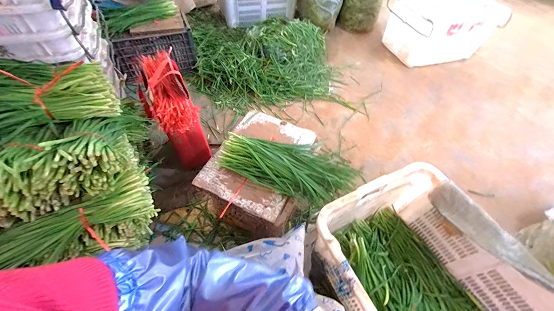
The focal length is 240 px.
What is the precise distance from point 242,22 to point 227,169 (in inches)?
55.40

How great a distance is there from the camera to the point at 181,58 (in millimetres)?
1421

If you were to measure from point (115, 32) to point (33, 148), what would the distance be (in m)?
1.006

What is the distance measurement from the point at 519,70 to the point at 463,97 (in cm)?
54.1

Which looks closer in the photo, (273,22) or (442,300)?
(442,300)

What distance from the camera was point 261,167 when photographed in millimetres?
793

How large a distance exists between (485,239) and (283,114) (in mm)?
992

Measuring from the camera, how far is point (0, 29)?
2.073 feet

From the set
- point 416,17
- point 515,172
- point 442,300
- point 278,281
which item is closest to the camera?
point 278,281

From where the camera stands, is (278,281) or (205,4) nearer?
(278,281)

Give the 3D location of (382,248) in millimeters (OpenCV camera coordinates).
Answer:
(366, 325, 826)

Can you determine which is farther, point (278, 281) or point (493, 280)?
point (493, 280)

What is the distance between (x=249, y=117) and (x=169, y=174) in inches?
16.98

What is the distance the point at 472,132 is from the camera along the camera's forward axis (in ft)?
4.304

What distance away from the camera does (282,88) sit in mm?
1432

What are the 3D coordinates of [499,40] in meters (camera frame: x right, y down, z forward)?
(1.607, -0.827, 1.711)

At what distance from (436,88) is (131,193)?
5.703 ft

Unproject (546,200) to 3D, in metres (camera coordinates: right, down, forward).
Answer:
(1.177, 0.199, 1.036)

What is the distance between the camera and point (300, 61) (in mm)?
1450

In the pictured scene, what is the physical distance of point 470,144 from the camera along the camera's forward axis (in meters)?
1.267

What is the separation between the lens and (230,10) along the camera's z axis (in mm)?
1675

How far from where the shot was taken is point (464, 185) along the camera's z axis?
45.16 inches

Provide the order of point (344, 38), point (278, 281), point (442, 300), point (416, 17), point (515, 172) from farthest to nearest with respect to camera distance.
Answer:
point (344, 38), point (416, 17), point (515, 172), point (442, 300), point (278, 281)
